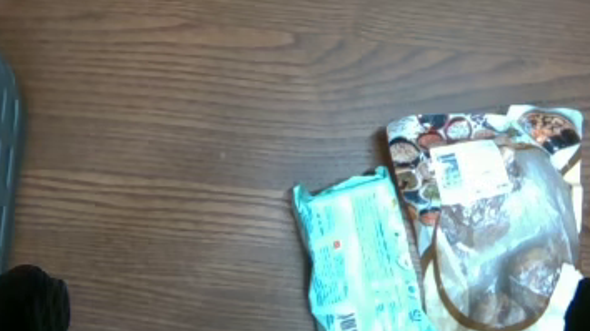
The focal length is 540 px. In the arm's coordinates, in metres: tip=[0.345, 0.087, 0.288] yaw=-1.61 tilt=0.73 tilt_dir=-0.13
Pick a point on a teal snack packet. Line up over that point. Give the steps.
Teal snack packet: at (365, 305)
Going straight down, the gripper lands at: (272, 268)
Offset right in the image ~ 0.063 m
Offset up in the image ~ -0.023 m
Image right, in the arm's axes = (cos(yaw), sin(yaw)) = (cos(-1.61), sin(-1.61)) = (-0.039, -0.999)
Image up, in the arm's axes = (-sin(yaw), cos(yaw)) = (0.999, -0.039)
Move = offset right * image right + offset up * image up = 0.063 * (-0.039, -0.999) + (-0.023) * (0.999, -0.039) = (-0.025, -0.062) m
Target = tip + move = (0.345, 0.087) + (-0.025, -0.062) = (0.320, 0.025) m
Distance to move = sqrt((-0.025)**2 + (-0.062)**2) = 0.067 m
Lined up to begin with (within 0.02 m)? 0.067 >= 0.02, so no
